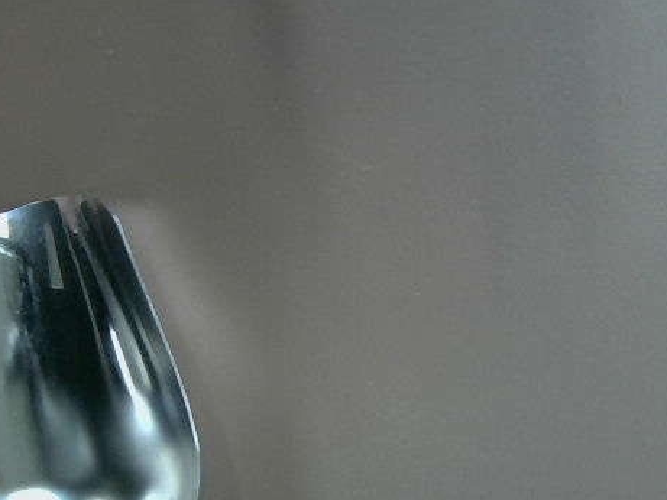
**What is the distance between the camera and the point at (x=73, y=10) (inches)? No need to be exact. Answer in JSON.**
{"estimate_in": 10}

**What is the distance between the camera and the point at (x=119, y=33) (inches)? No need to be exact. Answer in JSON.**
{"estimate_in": 10}

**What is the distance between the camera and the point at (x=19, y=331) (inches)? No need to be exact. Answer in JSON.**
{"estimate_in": 9}

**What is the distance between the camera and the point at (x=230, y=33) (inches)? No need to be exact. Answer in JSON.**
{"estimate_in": 10}

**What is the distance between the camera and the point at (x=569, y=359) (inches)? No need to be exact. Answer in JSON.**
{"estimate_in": 10}

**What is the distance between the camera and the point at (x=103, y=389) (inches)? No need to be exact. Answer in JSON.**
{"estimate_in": 9}

